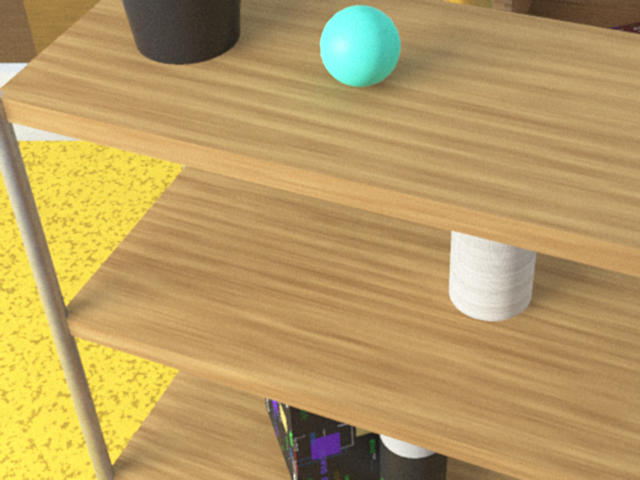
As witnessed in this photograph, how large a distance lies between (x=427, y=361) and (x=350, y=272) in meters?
0.088

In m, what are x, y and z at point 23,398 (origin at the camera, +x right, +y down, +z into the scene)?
(-0.292, 0.156, 1.062)

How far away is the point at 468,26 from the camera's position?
583mm

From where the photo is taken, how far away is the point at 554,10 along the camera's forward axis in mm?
2175

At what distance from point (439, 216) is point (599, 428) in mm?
178

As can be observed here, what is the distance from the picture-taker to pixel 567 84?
537 millimetres

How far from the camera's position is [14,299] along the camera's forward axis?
3.834ft

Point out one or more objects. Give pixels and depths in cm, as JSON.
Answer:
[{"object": "ball", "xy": [360, 46], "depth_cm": 51.6}]

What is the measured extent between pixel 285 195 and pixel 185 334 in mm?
140

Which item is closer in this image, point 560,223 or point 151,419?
point 560,223

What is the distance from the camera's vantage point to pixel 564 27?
57.8 centimetres

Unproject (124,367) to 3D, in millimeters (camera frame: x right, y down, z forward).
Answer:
(-197, 129, 1086)

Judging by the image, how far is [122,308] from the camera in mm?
665

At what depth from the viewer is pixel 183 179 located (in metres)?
0.759

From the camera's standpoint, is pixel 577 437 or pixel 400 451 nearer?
pixel 577 437

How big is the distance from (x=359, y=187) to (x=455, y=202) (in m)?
0.045

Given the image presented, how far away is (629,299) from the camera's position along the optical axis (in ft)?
2.130

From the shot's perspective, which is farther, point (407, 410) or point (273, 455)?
point (273, 455)
